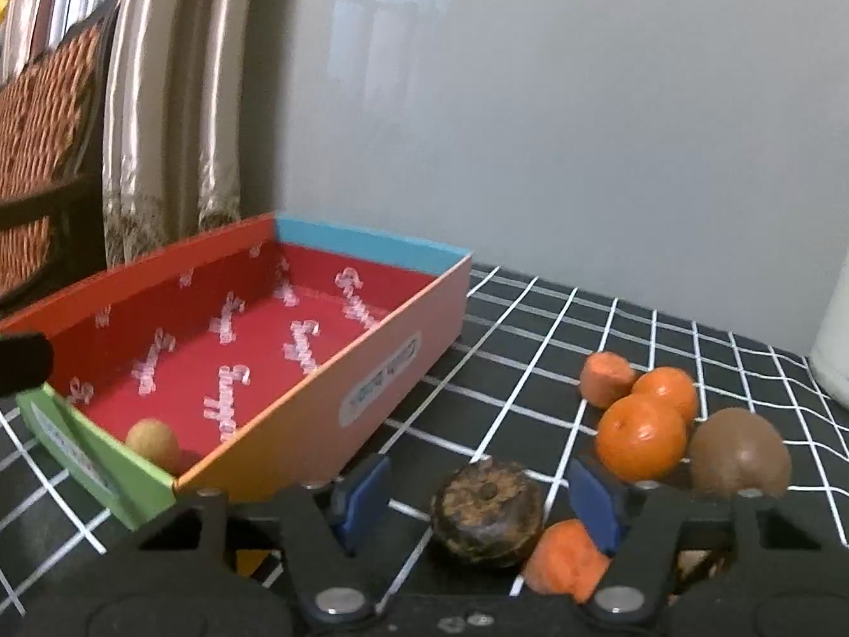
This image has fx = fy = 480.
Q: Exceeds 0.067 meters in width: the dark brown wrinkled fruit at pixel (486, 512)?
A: No
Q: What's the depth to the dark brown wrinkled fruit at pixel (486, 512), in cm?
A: It's 15.9 centimeters away.
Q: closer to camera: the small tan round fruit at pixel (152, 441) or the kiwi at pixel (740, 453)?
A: The small tan round fruit is closer.
